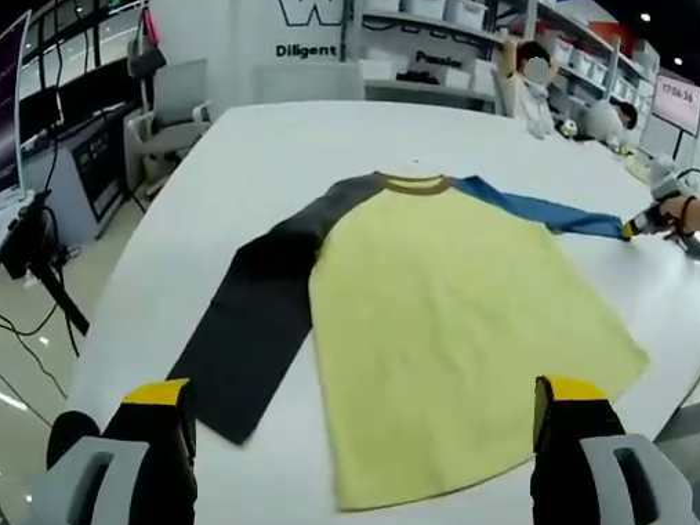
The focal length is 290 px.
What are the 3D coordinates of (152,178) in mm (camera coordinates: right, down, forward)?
(-1592, -652, 1897)

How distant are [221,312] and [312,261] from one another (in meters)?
0.106

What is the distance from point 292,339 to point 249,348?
0.038 meters

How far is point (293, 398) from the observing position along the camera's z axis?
0.205 metres

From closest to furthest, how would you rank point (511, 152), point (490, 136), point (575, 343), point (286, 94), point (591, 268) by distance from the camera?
point (575, 343) < point (591, 268) < point (511, 152) < point (490, 136) < point (286, 94)

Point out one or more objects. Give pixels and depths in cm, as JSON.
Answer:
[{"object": "black sleeve", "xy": [263, 315], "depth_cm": 25.8}, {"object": "shirt", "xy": [449, 322], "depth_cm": 26.0}]

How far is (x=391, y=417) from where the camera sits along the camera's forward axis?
0.194 meters

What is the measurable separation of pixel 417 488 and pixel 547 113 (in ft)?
5.551

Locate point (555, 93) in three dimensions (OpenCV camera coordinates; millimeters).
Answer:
(2421, -1979, 2386)

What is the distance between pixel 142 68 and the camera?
4.709 ft

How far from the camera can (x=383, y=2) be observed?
1.454 metres

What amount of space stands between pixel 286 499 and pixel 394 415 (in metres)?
0.101

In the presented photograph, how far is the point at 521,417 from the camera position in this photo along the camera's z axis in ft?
0.608

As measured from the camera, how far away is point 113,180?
160.5cm

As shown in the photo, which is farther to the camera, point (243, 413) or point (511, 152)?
point (511, 152)

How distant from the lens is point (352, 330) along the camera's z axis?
251 mm

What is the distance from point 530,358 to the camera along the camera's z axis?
22.7cm

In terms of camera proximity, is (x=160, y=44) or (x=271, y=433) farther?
(x=160, y=44)
